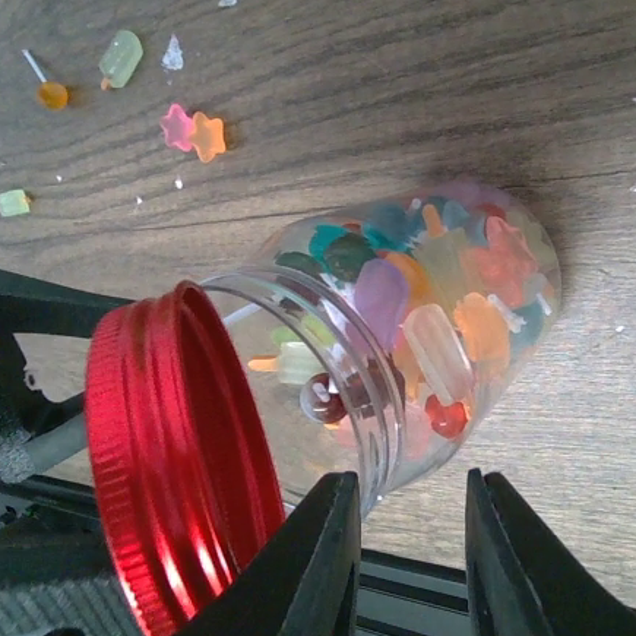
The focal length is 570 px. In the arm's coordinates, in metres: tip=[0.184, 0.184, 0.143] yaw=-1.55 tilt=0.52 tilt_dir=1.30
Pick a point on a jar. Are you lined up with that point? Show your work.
Jar: at (383, 319)
Spot straight below the gripper: (587, 302)
Offset right in the image ≈ -0.028 m
Offset up in the image ≈ 0.018 m (as if seen from straight overhead; perspective puts the point's pixel below the landing spot)
Image right, in the arm's axes = (cos(yaw), sin(yaw)) = (cos(-1.55), sin(-1.55)) = (0.021, -1.000)
Image up, in the arm's axes = (-sin(yaw), cos(yaw)) = (1.000, 0.021)
Move = offset right * image right + offset up * image up = -0.028 * (0.021, -1.000) + 0.018 * (1.000, 0.021) = (0.017, 0.028) m
New position = tip + move = (0.184, 0.184) + (0.017, 0.028) = (0.201, 0.212) m
Distance to move = sqrt(0.017^2 + 0.028^2) = 0.033 m
Lined up (within 0.02 m)? 0.033 >= 0.02, so no
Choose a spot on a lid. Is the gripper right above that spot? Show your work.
Lid: at (189, 499)
Spot straight below the gripper: (587, 302)
Offset right in the image ≈ -0.027 m
Offset up in the image ≈ 0.006 m (as if seen from straight overhead; perspective puts the point's pixel below the landing spot)
Image right, in the arm's axes = (cos(yaw), sin(yaw)) = (cos(-1.55), sin(-1.55)) = (0.021, -1.000)
Image up, in the arm's axes = (-sin(yaw), cos(yaw)) = (1.000, 0.021)
Move = offset right * image right + offset up * image up = -0.027 * (0.021, -1.000) + 0.006 * (1.000, 0.021) = (0.005, 0.027) m
New position = tip + move = (0.184, 0.184) + (0.005, 0.027) = (0.189, 0.211) m
Distance to move = sqrt(0.005^2 + 0.027^2) = 0.027 m
Lined up (within 0.02 m)? 0.027 >= 0.02, so no
